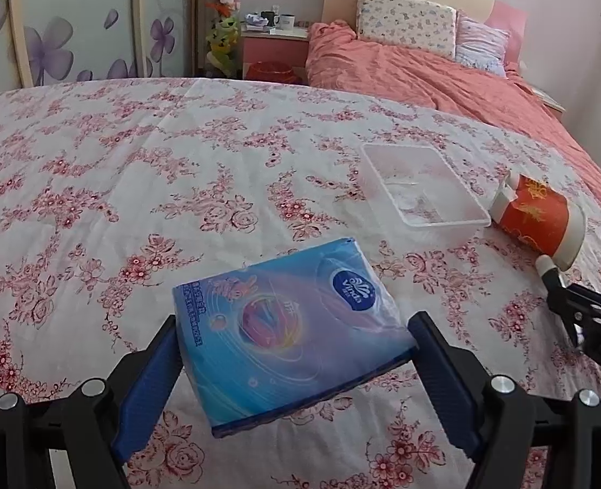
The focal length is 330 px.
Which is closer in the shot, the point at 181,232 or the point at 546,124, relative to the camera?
the point at 181,232

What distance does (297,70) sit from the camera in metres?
1.806

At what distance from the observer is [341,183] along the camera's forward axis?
0.259 m

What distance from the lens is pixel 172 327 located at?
0.105m

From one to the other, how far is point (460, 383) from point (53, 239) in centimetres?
23.9

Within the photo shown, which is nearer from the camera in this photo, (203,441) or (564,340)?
(203,441)

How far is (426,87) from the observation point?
1286 millimetres

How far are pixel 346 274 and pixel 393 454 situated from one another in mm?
90

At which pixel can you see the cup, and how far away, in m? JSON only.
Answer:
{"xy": [537, 217], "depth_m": 0.212}

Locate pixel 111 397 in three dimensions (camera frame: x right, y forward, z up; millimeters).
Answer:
(-48, 69, -40)

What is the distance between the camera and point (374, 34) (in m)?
1.703

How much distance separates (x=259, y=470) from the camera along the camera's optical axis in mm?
118

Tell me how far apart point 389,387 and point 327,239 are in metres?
0.102

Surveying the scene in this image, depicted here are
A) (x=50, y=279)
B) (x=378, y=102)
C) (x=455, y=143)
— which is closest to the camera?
(x=50, y=279)

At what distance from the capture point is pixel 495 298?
196 mm

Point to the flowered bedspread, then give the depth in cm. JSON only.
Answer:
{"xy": [85, 203], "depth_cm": 20.9}

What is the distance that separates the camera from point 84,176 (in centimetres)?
23.0

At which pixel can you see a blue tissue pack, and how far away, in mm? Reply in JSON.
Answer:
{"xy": [280, 328], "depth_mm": 105}

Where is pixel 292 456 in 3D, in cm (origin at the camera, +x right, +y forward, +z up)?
(-0.3, 12.4, -9.2)

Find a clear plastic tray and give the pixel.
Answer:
[426,187]

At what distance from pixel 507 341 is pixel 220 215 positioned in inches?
8.01
